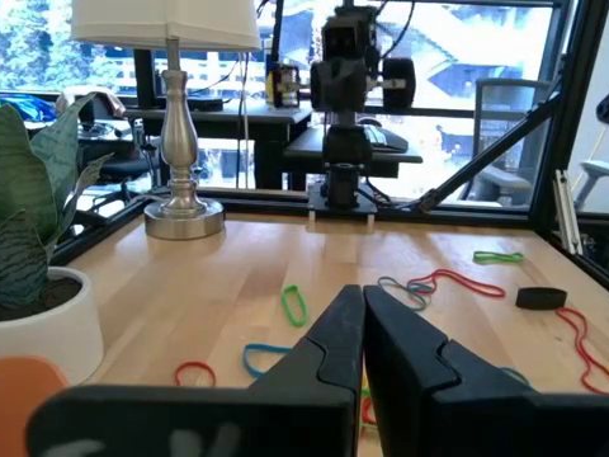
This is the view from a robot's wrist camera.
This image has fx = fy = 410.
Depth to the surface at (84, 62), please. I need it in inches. 128.3in
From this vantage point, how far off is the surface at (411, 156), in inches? 41.8in
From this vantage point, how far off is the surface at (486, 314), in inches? 18.1in
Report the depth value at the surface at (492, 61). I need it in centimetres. 308.7cm
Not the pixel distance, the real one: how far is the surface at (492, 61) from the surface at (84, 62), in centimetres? 317.2cm
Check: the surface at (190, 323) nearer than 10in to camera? No
